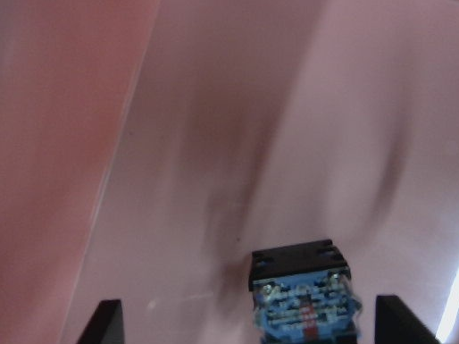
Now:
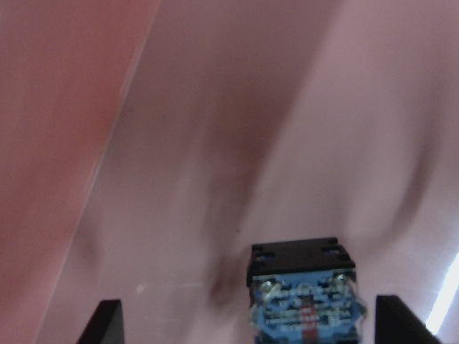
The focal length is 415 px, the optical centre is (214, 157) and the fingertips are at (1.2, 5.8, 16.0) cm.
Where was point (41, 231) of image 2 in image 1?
[55, 250]
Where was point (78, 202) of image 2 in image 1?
[87, 220]
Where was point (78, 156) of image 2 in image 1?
[84, 179]
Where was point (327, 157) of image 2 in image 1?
[315, 164]
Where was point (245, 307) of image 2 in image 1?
[249, 311]
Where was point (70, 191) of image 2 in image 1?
[79, 211]
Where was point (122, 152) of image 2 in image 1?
[125, 173]
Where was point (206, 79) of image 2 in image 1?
[200, 97]
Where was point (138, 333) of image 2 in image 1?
out of view
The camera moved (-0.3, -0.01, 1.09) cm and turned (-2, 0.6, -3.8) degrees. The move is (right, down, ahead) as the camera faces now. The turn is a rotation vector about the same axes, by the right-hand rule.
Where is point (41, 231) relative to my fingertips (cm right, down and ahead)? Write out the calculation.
Match in image 1: (55, 250)
Lens distortion: small
Corrected for the turn = (55, 250) rotated by (2, -0.6, 3.8) degrees = (46, 224)
Shift in y = 224 - 231 = -7 px, too small to triangulate
Depth ≈ 14.1 cm
Right of the camera = (x - centre x) · depth / focal length = (41 - 214) · 14.1 / 415 = -5.9 cm
Down from the camera = (y - centre y) · depth / focal length = (231 - 157) · 14.1 / 415 = 2.5 cm
Offset = (right, down, depth) - fingertips = (-5.9, 2.5, 14.1) - (1.2, 5.8, 16.0) = (-7.1, -3.3, -1.9) cm
Between the fingers? no
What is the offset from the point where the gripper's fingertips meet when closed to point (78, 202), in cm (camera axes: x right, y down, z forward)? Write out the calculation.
Match in image 1: (87, 220)
Lens distortion: small
Corrected for the turn = (87, 220) rotated by (2, -0.6, 3.8) degrees = (79, 197)
Shift in y = 197 - 202 = -5 px, too small to triangulate
Depth ≈ 15.7 cm
Right of the camera = (x - centre x) · depth / focal length = (78 - 214) · 15.7 / 415 = -5.1 cm
Down from the camera = (y - centre y) · depth / focal length = (202 - 157) · 15.7 / 415 = 1.7 cm
Offset = (right, down, depth) - fingertips = (-5.1, 1.7, 15.7) - (1.2, 5.8, 16.0) = (-6.3, -4.1, -0.3) cm
Between the fingers? no
